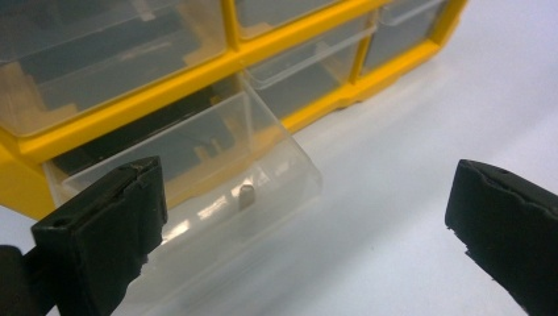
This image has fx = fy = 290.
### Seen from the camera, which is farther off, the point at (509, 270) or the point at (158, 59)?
The point at (158, 59).

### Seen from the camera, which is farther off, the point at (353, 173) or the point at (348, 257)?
The point at (353, 173).

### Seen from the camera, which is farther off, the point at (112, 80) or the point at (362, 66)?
The point at (362, 66).

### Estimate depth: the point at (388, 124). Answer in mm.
It's roughly 287 millimetres from the lens.

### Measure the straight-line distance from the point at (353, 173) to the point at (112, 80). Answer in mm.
About 200 millimetres.

